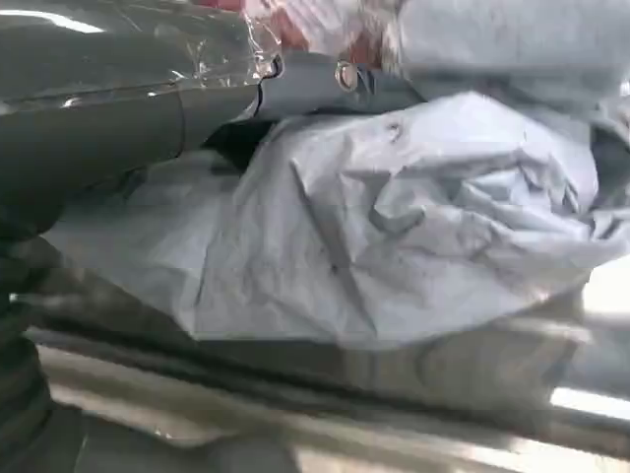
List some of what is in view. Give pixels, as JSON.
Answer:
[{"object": "wrinkled parcel", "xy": [406, 227]}]

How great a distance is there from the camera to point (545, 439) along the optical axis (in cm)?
12.1

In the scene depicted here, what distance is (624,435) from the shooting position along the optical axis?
11.9 cm

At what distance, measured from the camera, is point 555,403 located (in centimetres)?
12.7

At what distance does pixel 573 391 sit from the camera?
12.8 centimetres

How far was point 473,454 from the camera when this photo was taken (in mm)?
122
